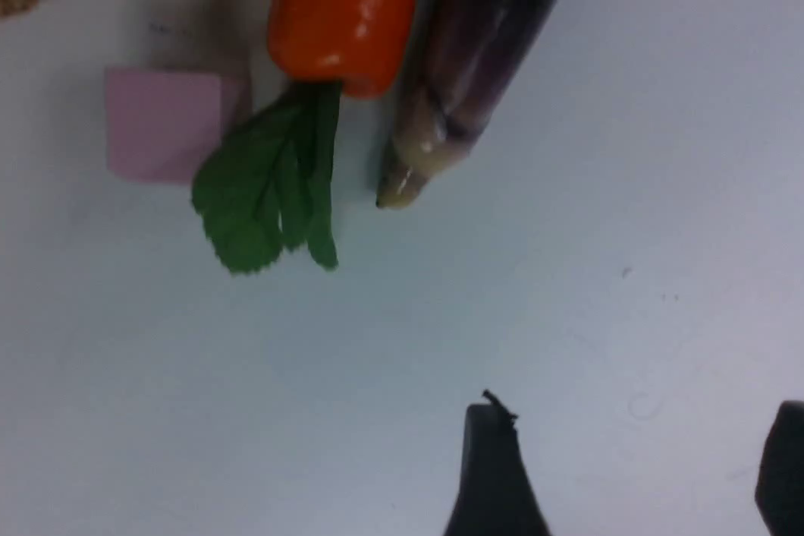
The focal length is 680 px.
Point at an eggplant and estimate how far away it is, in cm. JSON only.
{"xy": [482, 35], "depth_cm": 19.1}
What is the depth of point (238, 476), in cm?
26.6
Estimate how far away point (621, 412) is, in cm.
24.5
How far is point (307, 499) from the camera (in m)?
0.27
